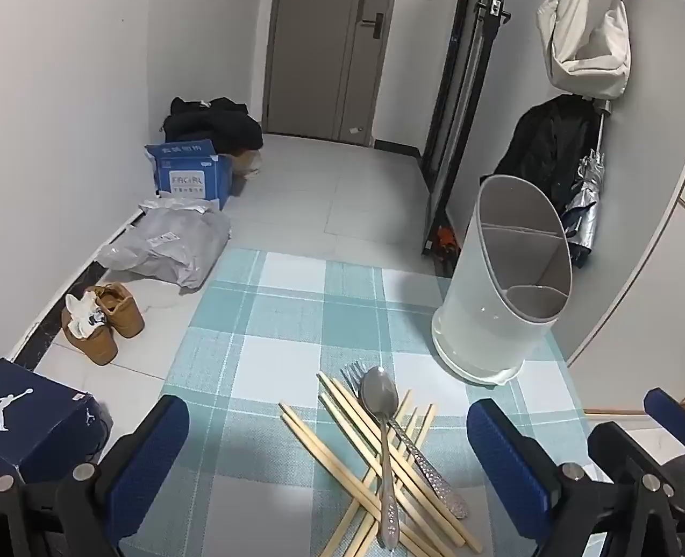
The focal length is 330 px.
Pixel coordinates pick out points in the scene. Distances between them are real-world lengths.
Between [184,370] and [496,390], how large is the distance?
30.8 centimetres

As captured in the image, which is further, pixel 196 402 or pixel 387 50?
pixel 387 50

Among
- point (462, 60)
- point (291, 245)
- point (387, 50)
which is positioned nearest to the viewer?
point (291, 245)

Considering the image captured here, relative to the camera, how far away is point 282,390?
273mm

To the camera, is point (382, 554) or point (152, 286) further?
point (152, 286)

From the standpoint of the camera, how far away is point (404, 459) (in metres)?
0.238

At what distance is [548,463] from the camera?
64 millimetres

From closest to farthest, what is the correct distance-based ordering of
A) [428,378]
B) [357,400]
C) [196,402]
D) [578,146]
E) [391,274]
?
[196,402] → [357,400] → [428,378] → [391,274] → [578,146]

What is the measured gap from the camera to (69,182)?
69.1 centimetres

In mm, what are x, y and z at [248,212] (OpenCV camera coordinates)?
(-403, -291, 1376)

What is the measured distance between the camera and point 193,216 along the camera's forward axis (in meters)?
1.055

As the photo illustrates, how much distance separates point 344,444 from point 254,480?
3.08 inches

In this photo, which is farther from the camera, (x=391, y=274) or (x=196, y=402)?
(x=391, y=274)

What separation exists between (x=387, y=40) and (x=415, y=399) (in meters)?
2.504

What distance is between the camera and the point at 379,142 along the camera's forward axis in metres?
2.450

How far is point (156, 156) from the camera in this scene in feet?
3.635

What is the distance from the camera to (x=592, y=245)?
0.479 meters

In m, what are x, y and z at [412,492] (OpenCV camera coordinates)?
(0.057, 0.162, 0.213)

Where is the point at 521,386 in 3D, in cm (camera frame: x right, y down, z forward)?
(20.0, 11.3, 31.4)

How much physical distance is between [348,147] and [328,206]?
42.41 inches

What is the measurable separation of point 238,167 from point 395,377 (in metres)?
1.522

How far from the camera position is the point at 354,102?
228.1 cm

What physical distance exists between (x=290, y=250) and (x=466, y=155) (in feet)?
2.738
